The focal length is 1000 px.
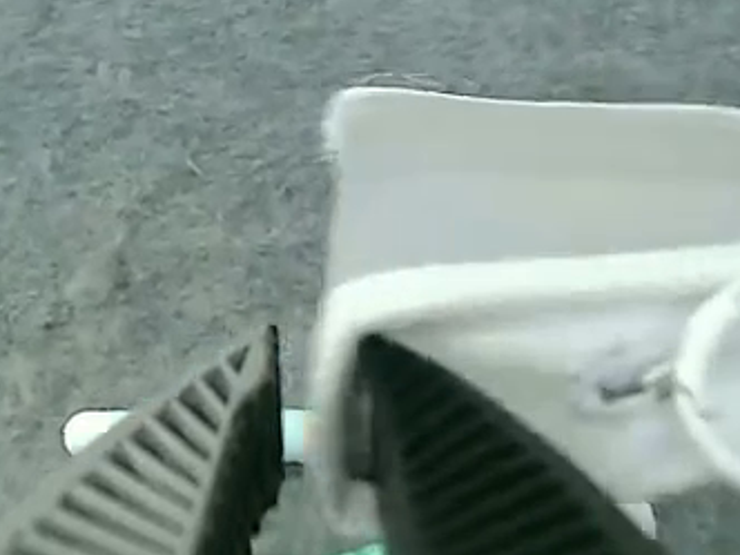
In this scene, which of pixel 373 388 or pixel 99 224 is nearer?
pixel 373 388

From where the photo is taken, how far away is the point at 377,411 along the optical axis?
0.117 meters

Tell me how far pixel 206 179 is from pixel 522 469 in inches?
7.45

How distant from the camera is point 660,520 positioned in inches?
8.03

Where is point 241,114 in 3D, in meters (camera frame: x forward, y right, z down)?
(0.289, -0.037, -0.047)

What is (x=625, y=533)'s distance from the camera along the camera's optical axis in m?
0.090

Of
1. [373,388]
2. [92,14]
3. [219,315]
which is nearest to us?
[373,388]

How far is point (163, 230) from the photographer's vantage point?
0.263 metres

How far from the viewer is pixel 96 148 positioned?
0.285m

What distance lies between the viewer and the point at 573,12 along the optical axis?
30.6cm

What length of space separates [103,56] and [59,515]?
24.1 centimetres

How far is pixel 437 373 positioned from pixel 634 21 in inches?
8.51

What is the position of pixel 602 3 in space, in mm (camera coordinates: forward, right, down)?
(308, 73, -86)

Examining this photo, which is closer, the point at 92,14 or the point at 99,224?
the point at 99,224

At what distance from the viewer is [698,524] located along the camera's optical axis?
0.665 feet

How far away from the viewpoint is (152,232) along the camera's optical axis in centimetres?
26.3

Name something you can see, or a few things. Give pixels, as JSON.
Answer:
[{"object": "pouch", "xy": [616, 208]}]

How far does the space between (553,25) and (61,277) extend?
0.162m
